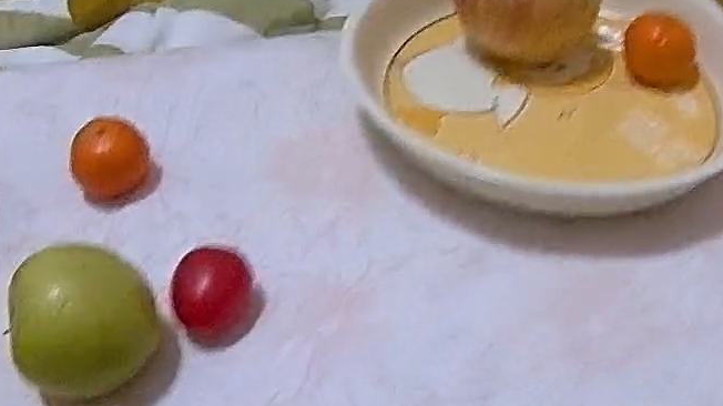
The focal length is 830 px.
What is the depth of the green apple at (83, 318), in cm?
28.4
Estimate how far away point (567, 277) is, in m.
0.317
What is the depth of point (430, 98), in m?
0.389
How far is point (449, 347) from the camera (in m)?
0.298
